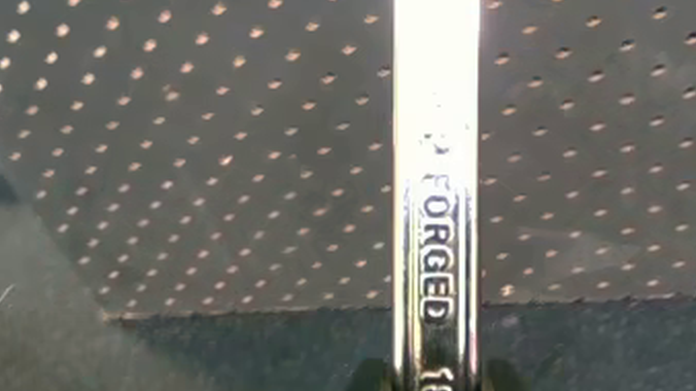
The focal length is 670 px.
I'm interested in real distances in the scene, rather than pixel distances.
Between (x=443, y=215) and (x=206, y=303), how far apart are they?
360mm

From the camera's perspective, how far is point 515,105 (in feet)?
0.956

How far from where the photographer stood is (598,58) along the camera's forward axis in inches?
10.58

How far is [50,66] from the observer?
1.076 ft

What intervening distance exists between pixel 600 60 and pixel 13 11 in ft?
0.855

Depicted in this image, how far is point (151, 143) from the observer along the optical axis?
0.347m

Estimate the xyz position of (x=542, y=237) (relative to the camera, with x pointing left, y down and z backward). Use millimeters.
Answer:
(-101, 22, -339)

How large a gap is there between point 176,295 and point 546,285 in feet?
0.731

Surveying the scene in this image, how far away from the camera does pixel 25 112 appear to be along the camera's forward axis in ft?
1.149

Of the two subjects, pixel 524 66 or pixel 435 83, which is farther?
pixel 524 66

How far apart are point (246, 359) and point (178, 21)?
201 millimetres

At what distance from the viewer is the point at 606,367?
337 mm

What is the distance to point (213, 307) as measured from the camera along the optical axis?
42.6 cm

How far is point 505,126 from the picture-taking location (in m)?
0.299

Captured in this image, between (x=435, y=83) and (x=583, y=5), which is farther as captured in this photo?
(x=583, y=5)

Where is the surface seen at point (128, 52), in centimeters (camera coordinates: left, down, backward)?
(9.9, -6.6, -31.4)
